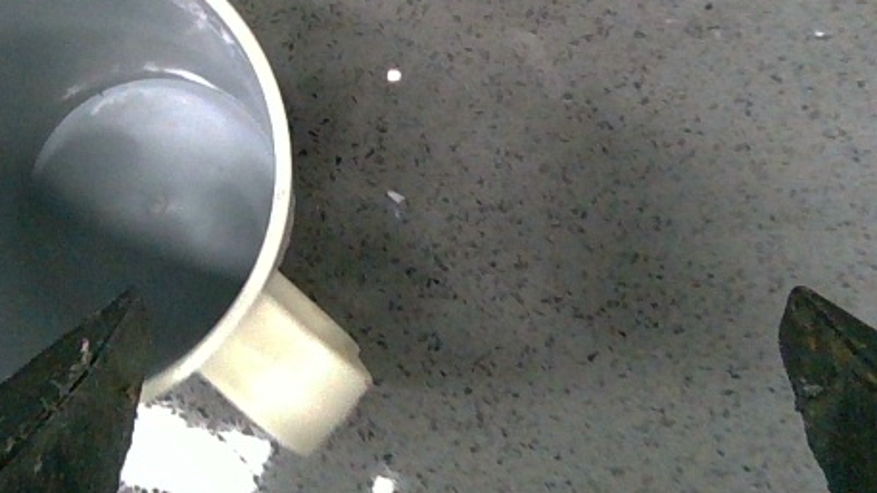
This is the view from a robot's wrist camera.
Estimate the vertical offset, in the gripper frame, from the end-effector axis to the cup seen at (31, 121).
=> Move the gripper 2.5 cm down.
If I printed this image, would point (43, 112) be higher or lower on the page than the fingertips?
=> In the image, point (43, 112) appears higher than the fingertips.
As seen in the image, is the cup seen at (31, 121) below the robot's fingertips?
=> No.
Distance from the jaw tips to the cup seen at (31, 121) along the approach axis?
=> Around 9.6 cm forward.
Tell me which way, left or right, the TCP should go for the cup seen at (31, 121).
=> Easy: left.
